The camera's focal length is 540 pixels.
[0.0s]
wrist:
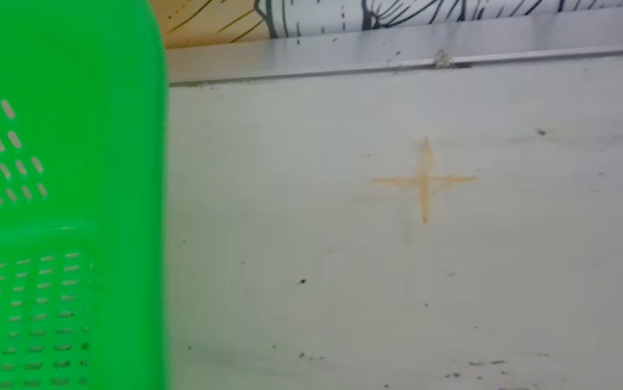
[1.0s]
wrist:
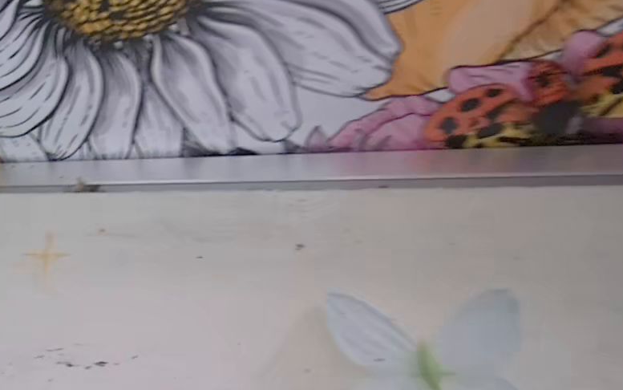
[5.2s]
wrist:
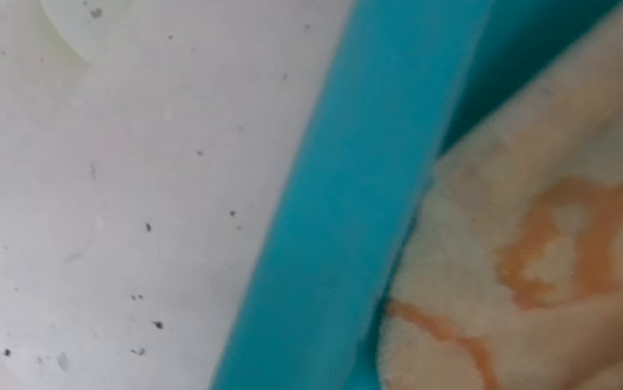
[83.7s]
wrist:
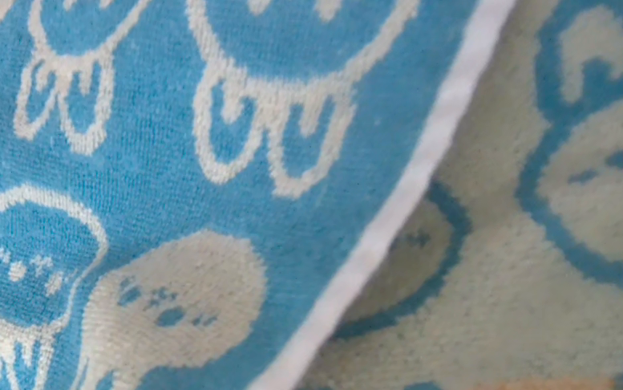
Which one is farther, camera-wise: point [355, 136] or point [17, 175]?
Point [17, 175]
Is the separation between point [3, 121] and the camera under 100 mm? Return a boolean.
False
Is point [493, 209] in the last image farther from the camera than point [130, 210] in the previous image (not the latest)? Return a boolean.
False
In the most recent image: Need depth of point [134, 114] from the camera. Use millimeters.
157 mm
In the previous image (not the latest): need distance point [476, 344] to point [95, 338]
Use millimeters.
104 mm
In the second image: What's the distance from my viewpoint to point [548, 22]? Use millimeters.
370 mm
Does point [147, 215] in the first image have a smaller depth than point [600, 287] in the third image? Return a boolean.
True
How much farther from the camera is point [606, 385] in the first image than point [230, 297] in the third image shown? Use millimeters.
38 mm
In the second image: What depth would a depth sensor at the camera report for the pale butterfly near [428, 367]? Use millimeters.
332 mm
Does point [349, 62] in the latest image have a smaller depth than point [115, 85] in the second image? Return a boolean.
True
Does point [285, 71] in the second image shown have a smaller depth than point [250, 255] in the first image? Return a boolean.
False
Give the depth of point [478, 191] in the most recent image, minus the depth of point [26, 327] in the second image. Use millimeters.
-178 mm
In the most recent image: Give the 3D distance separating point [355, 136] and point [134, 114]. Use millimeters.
62 mm
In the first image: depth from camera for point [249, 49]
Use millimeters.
302 mm
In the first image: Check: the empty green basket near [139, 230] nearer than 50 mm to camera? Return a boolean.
False
